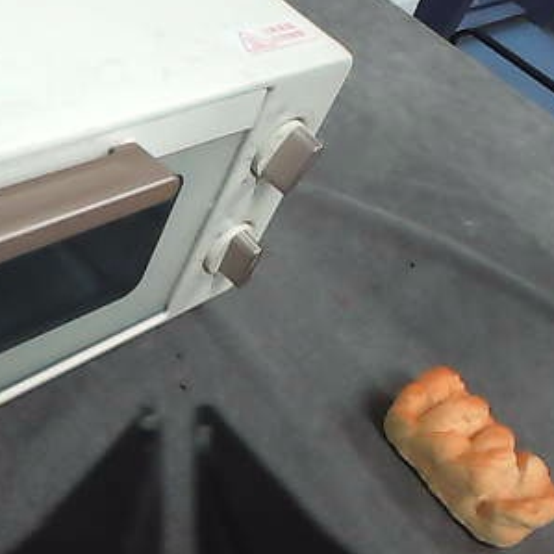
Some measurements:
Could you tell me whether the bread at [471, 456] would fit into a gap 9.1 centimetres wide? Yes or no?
Yes

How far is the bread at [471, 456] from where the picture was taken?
Maybe 47.7 centimetres.

